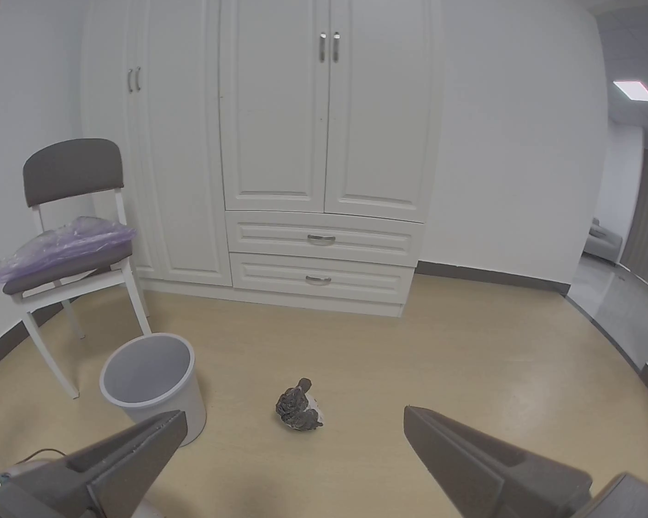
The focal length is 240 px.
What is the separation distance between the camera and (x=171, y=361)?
51.5cm

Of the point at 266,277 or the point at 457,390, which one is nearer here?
the point at 457,390

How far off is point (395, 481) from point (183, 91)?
56.06 inches

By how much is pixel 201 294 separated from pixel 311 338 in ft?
2.028

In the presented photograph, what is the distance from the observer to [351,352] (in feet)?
2.779

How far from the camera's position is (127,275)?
1.724ft

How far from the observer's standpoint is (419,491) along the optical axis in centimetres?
39.3

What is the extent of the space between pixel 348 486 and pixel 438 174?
1.538 meters

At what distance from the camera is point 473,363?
0.828 meters

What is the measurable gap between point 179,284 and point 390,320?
105.8 centimetres

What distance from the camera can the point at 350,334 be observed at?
949 millimetres

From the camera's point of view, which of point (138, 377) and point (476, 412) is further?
point (476, 412)

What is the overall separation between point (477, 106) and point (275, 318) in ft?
5.387

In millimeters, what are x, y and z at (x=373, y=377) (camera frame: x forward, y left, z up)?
(739, -176, -390)

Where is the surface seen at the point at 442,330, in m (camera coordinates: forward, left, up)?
(1.017, -0.552, -0.312)

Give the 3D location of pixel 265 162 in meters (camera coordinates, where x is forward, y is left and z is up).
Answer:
(0.853, 0.210, 0.364)

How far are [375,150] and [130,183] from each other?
1.059 meters

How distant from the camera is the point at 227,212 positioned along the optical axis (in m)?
0.926

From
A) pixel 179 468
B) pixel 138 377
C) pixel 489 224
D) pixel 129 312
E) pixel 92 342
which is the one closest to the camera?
pixel 179 468

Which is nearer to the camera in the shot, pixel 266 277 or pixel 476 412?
pixel 476 412

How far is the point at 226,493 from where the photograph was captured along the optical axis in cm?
34.5

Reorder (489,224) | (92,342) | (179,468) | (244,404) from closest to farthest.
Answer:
(179,468), (244,404), (92,342), (489,224)

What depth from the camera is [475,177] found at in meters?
1.346
